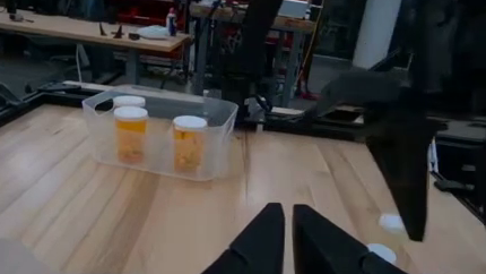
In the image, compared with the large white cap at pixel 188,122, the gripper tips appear lower.
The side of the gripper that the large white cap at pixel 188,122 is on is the left.
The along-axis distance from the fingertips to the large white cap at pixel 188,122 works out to 0.397 m.
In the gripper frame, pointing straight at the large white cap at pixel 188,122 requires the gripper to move down.
